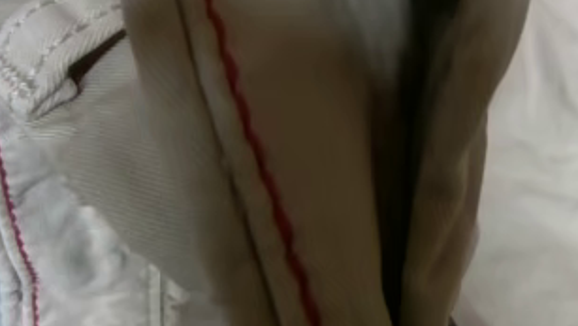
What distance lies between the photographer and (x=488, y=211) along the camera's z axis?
13.01 inches

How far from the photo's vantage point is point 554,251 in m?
0.322

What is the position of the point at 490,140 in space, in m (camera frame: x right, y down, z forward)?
(0.111, -0.012, 0.325)

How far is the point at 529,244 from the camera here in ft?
1.068

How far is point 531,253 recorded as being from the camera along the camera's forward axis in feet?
1.069

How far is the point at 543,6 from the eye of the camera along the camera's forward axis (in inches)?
12.17

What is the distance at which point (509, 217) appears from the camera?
12.90 inches

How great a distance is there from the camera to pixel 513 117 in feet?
1.052

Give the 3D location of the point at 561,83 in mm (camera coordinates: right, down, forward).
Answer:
(147, -42, 311)

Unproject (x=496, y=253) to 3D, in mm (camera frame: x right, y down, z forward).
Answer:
(115, 51, 332)

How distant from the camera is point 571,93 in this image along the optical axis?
0.310 metres

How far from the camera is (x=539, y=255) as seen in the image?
32.5 centimetres
